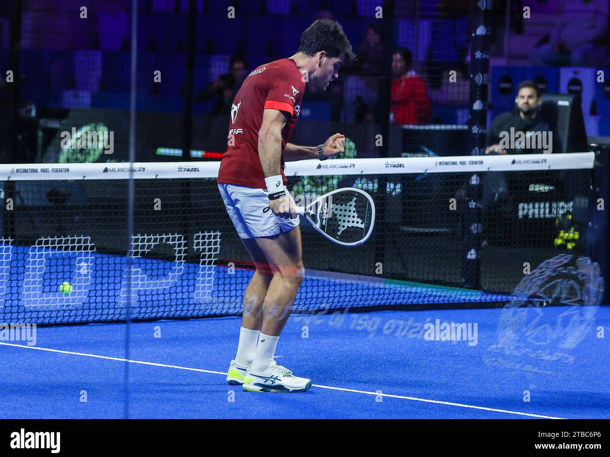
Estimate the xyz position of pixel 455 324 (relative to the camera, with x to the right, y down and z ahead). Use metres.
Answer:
(1.11, 0.71, 7.52)

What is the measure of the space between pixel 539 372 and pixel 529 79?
280 inches

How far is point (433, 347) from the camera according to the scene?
263 inches

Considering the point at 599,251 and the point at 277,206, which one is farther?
the point at 599,251

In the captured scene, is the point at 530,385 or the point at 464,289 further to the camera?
the point at 464,289

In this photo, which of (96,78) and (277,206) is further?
(96,78)

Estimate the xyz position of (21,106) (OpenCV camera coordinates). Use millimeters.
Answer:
(-2951, -1265, 10634)

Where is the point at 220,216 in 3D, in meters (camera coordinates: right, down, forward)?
(-0.80, -0.11, 9.67)

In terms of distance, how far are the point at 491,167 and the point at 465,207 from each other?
0.65 metres

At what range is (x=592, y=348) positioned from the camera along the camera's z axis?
678 cm

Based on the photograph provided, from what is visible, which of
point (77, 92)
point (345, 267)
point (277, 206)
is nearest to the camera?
point (277, 206)

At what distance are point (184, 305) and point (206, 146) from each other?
2407 millimetres

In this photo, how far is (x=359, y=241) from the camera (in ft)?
18.8

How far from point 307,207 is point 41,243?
5026 millimetres

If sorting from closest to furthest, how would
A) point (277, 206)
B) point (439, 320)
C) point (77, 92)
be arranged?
point (277, 206) → point (439, 320) → point (77, 92)

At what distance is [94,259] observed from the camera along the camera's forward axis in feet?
31.2

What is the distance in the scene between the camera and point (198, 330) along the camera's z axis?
7165 millimetres

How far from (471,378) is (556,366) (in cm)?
69

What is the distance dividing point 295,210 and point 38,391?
5.38ft

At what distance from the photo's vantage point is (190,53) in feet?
31.3

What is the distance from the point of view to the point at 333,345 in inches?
265

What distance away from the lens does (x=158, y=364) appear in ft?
19.8

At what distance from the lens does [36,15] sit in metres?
11.4
